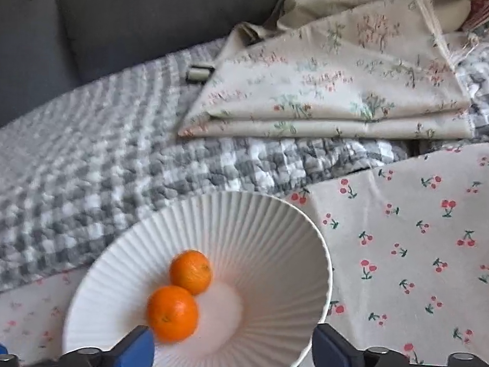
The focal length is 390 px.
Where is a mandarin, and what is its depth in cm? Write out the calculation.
Pixel: (170, 307)
Endpoints: (172, 285), (172, 341)
Size in pixels = 341 - 285 = 56 px
Actual size ≈ 4.3 cm
Distance from the camera = focal length × actual size / size in pixels = 390 × 4.3 / 56 = 29.9 cm
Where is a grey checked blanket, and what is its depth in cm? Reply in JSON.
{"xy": [75, 171], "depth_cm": 44.1}
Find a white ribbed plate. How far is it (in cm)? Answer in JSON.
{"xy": [263, 305], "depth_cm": 28.8}
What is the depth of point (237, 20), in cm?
68.2
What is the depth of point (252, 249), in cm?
31.9
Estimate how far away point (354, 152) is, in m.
0.338
